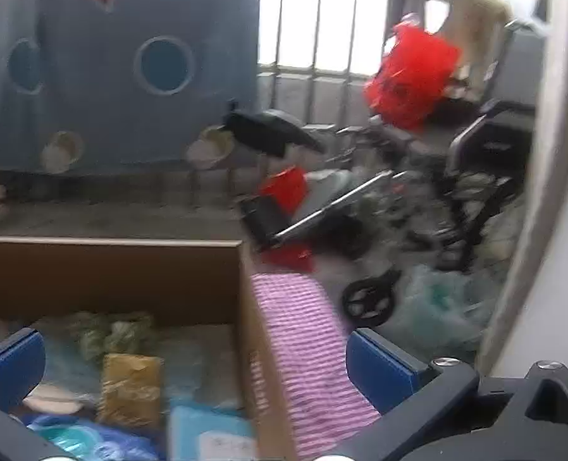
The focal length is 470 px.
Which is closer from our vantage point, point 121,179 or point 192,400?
point 192,400

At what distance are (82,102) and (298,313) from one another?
134.2 cm

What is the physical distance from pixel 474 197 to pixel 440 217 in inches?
4.40

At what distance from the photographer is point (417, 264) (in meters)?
1.289

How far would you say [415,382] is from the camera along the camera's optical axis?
0.319 feet

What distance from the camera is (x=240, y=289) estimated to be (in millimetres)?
445

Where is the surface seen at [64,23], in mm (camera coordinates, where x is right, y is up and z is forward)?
(-739, 728, 1396)

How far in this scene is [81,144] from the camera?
160.1 cm

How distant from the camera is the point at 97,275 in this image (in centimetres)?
42.5

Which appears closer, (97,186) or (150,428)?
(150,428)

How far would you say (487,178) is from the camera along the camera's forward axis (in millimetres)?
1146

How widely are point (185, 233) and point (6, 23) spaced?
1.008 metres

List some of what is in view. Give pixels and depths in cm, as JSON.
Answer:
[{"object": "yellow block", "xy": [131, 389], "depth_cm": 35.4}, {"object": "pink striped cloth", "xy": [302, 345], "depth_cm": 50.2}]

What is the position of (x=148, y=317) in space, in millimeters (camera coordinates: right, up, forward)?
(-130, -86, 440)

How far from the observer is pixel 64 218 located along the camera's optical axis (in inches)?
63.41

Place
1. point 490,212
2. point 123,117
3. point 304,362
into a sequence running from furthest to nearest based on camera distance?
point 123,117 → point 490,212 → point 304,362

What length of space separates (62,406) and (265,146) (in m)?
1.061

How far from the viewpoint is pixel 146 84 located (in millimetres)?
1560
